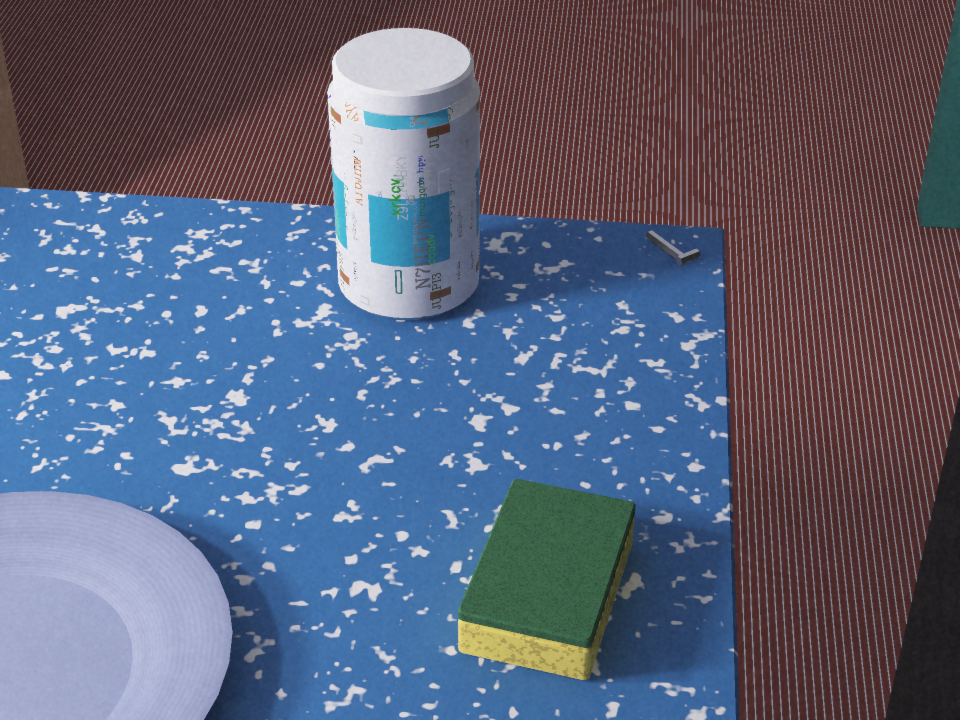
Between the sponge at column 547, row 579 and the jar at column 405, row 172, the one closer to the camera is the sponge.
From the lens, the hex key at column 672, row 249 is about 103.3 cm away.
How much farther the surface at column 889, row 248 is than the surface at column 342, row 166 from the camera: 160.8 cm.
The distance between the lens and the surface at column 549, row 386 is 93.5 cm.
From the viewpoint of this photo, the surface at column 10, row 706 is 74.7 cm away.
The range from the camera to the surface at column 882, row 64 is 300.6 cm.
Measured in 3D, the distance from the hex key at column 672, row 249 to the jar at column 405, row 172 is 20.0 cm.
